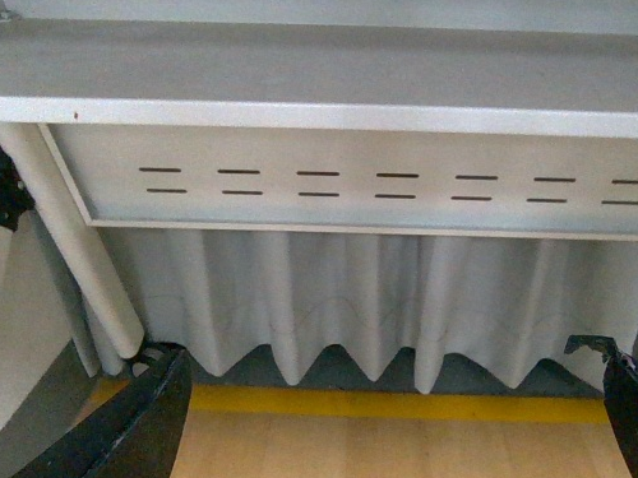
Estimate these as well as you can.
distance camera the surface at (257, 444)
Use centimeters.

74.8 centimeters.

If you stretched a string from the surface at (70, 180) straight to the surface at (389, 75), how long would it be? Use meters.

0.364 meters.

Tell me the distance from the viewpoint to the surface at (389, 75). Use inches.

17.9 inches.

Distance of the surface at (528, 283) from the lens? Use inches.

27.8 inches.

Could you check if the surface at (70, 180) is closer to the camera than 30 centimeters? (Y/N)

N.

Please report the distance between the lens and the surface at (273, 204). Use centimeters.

60.6 centimeters.

